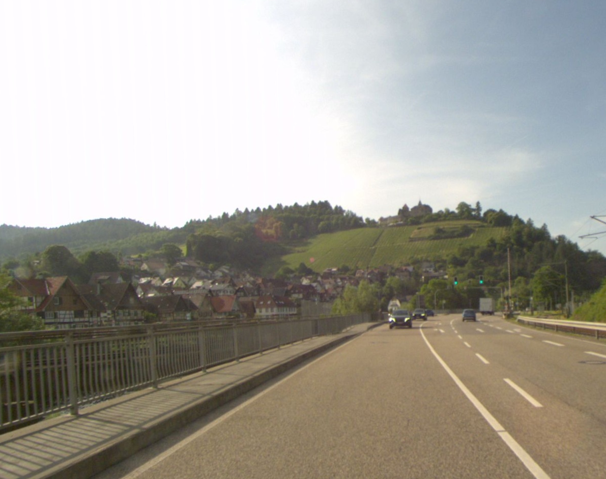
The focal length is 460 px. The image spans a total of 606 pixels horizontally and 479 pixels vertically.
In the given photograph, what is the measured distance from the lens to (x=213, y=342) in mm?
11946

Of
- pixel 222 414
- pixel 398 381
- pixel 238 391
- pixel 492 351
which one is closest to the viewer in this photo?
pixel 222 414

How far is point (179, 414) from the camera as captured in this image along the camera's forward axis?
282 inches

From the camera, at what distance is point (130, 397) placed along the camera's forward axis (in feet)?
26.8

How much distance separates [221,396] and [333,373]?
441 cm

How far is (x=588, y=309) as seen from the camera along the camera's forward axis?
41703mm

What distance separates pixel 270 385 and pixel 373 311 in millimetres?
44527

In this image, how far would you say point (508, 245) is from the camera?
71.9 meters

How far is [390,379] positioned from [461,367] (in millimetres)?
2152

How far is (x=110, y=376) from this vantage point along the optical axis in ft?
25.6

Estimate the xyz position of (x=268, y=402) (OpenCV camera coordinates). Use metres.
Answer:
(-0.61, 3.07, 8.60)

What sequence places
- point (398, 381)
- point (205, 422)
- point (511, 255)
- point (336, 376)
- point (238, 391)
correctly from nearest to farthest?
point (205, 422)
point (238, 391)
point (398, 381)
point (336, 376)
point (511, 255)

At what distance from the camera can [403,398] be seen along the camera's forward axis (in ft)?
26.6

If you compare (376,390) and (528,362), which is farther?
(528,362)

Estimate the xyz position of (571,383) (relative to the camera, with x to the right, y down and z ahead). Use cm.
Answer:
(538, 283, 816)

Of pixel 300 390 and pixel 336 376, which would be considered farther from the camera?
pixel 336 376

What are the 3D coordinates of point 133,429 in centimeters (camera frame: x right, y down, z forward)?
(-220, 257, 640)

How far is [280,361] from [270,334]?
8.82ft

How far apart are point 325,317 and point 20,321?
36.3 meters

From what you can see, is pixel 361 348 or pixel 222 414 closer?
pixel 222 414

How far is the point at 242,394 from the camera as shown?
8.99 metres

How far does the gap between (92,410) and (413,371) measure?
6.91 metres

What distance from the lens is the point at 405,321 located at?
38326 millimetres
